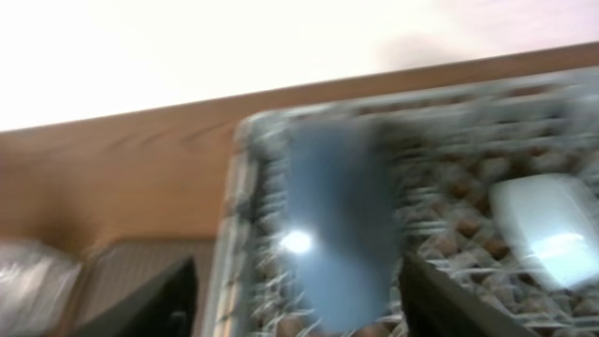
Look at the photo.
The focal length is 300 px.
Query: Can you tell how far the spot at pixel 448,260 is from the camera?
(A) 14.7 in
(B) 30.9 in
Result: A
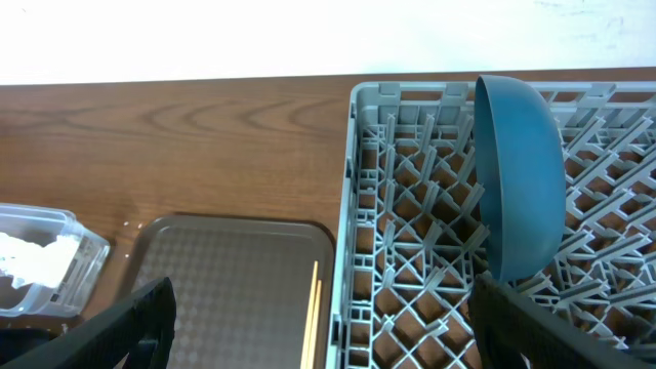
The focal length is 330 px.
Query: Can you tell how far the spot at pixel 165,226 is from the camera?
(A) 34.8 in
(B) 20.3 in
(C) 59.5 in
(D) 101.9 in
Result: B
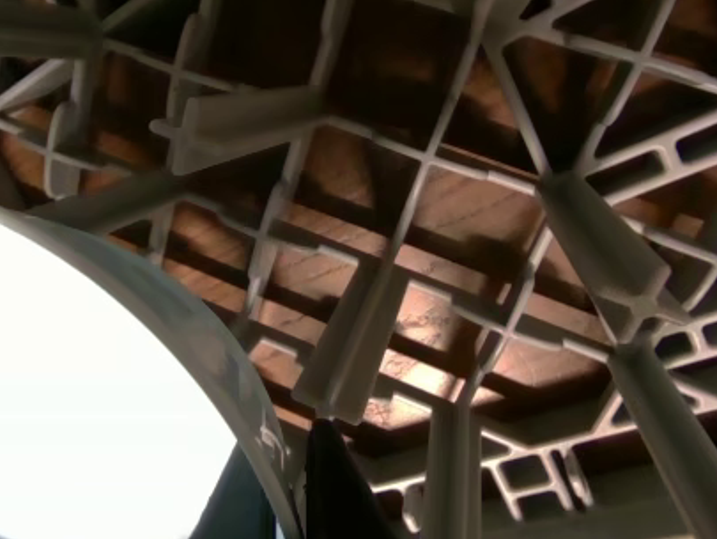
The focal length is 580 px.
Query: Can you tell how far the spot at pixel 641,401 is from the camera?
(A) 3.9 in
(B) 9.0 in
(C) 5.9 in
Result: C
